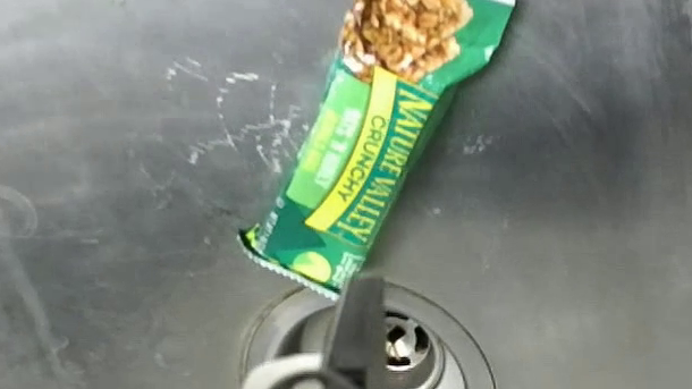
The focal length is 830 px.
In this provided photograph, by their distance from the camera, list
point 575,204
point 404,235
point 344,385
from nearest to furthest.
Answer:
point 344,385, point 575,204, point 404,235

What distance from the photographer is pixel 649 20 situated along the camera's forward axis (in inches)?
10.61

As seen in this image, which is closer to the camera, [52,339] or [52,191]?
[52,191]

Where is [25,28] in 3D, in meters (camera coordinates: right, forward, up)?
(-0.120, 0.333, 0.063)

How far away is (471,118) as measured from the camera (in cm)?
30.1

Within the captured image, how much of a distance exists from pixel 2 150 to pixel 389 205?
16.0 cm

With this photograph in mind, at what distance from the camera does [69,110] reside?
0.342 meters

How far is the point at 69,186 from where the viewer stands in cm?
35.6

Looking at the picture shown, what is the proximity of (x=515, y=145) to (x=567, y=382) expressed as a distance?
10.4 centimetres

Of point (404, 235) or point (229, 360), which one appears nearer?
point (404, 235)

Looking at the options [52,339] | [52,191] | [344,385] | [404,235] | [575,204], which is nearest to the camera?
[344,385]

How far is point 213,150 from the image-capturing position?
0.334m

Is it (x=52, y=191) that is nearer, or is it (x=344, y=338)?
(x=344, y=338)

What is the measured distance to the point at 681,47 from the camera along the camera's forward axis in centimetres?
26.9

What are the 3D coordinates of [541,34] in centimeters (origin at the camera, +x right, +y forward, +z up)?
(6.8, 28.2, 5.6)

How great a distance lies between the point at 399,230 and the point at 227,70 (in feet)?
0.293

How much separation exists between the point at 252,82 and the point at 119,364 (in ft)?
0.497

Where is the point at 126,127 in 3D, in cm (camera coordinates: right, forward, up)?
(-8.5, 34.0, 2.6)

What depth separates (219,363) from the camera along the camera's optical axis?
0.375 meters

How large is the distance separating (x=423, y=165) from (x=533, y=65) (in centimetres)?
5.7

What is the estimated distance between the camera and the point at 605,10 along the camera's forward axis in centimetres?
27.3

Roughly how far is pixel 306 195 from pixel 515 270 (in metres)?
0.087

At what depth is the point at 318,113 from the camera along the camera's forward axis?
316 millimetres
